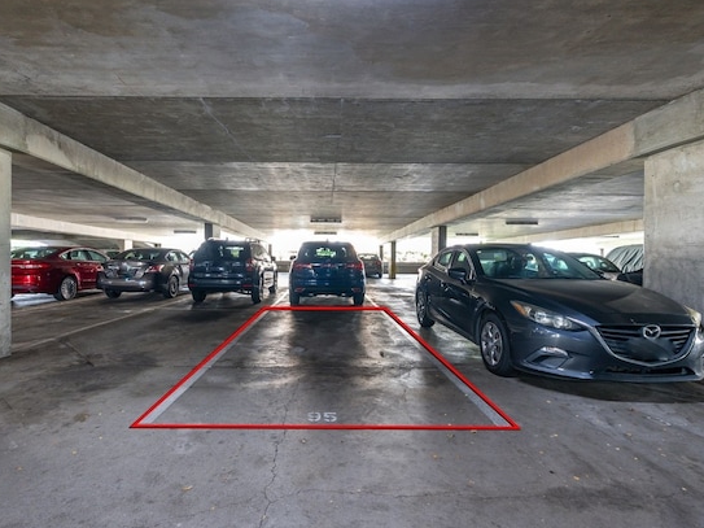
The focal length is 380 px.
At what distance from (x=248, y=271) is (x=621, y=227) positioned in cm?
2052

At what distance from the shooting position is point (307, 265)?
9155 mm

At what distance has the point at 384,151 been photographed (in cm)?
771

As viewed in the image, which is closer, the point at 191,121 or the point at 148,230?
the point at 191,121

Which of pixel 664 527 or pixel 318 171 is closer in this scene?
pixel 664 527

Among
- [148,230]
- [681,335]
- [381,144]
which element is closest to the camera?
[681,335]

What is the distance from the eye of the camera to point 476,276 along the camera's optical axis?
18.0ft

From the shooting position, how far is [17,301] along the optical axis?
11307mm

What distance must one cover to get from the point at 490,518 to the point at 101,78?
573cm

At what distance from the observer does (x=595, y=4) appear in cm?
332

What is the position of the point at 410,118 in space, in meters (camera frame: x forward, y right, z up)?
(5.98, 0.89, 2.25)

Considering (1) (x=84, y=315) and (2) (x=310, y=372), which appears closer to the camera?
(2) (x=310, y=372)

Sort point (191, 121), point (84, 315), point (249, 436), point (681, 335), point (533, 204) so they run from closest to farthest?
point (249, 436)
point (681, 335)
point (191, 121)
point (84, 315)
point (533, 204)

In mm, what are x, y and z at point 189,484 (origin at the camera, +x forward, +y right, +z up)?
(2420, -1065, -1441)

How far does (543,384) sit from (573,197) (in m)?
9.73

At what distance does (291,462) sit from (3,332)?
5.22 m

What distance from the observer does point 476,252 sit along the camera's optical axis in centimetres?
596

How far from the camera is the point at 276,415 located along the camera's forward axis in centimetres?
352

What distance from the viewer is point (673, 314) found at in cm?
419

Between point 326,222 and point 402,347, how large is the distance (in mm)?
14403

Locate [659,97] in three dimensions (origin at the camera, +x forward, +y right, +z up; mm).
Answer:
(5201, 3973, 2156)

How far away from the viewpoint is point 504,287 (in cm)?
485

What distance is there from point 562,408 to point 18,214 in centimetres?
2315
